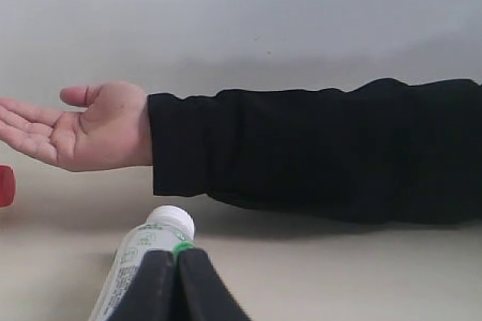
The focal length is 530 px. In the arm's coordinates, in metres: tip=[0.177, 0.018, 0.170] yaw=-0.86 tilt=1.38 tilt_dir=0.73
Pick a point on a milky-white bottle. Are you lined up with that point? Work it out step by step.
Milky-white bottle: at (133, 248)
Where the gripper would land if it went straight down: below the picture
Gap right in the picture ≈ -0.034 m
Gap up in the picture ≈ 0.186 m
Picture right, in the arm's axes = (cos(yaw), sin(yaw)) = (cos(-0.86), sin(-0.86)) = (0.652, -0.758)
Picture up, in the arm's axes = (-sin(yaw), cos(yaw)) = (0.758, 0.652)
Move = gap right × picture right + gap up × picture up = -0.034 × (0.652, -0.758) + 0.186 × (0.758, 0.652) = (0.119, 0.147) m
New position = tip + move = (0.177, 0.018) + (0.119, 0.147) = (0.296, 0.165) m
Distance to move = √(0.119² + 0.147²) = 0.189 m
Lined up (within 0.02 m)? 0.189 ≥ 0.02, so no
